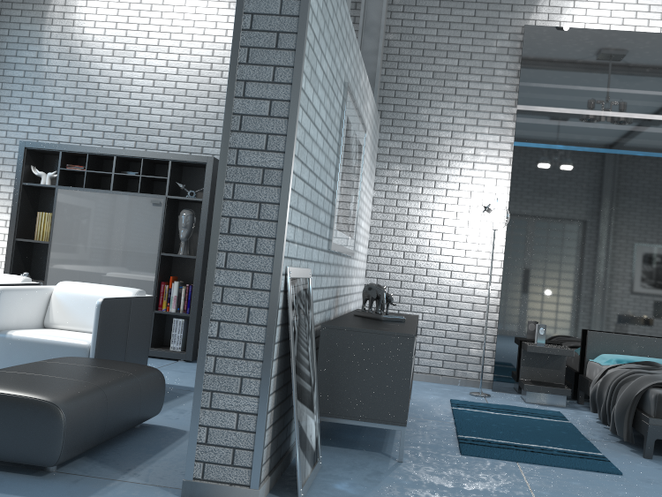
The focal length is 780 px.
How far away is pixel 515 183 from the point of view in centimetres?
739

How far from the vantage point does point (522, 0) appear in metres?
7.59

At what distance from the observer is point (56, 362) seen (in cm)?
418

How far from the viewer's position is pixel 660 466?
4747mm

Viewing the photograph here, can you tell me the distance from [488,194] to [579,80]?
4.47 feet

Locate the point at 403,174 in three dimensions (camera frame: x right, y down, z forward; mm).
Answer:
(716, -729, 7670)

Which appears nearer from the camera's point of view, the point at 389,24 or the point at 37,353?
the point at 37,353

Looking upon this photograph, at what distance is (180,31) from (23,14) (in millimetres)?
1731

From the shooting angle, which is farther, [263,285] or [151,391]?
[151,391]

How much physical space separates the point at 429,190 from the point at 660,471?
3.70 meters

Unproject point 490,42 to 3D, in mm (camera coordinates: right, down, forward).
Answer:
(1562, -2017, 7615)

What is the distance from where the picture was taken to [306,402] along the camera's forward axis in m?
3.61

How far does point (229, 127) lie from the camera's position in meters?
3.26

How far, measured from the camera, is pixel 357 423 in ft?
13.9

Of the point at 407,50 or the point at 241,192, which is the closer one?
the point at 241,192

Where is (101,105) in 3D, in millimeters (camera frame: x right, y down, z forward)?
(-2379, -1480, 8075)

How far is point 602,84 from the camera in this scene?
7.33m

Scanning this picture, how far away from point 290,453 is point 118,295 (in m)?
2.25

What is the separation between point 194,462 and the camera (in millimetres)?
3219

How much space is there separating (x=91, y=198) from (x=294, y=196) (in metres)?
4.59

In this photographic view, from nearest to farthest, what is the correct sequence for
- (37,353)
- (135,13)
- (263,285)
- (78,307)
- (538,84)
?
(263,285) < (37,353) < (78,307) < (538,84) < (135,13)

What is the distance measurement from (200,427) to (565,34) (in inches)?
225

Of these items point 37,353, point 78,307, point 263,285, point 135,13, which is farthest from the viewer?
point 135,13
